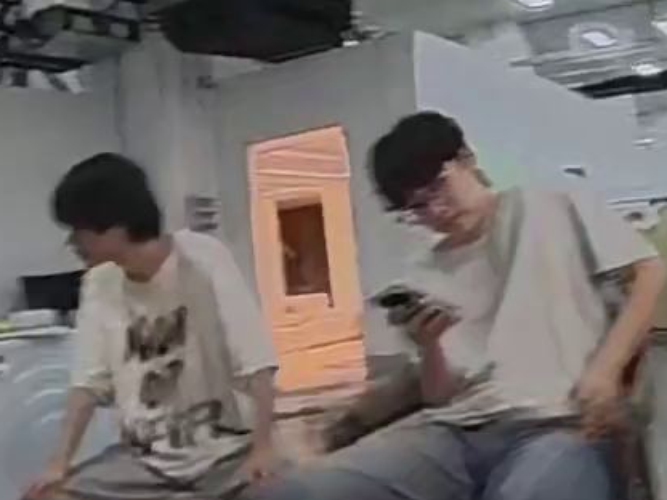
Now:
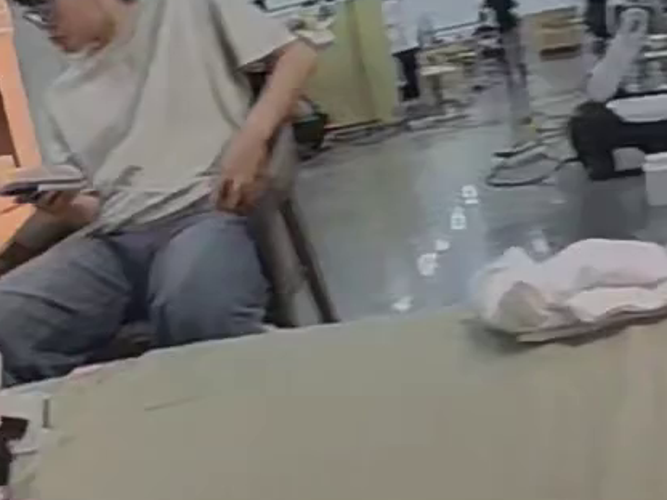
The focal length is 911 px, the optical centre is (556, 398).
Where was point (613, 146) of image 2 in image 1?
out of view
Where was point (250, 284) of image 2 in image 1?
out of view
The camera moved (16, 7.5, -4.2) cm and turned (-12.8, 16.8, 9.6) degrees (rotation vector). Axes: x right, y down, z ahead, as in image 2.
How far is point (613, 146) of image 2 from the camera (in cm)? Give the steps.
Same point in image 1: out of view, so can't triangulate
Estimated depth: about 409.8 cm
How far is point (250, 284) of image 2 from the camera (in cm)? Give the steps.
Same point in image 1: out of view, so can't triangulate
Estimated depth: about 146.0 cm
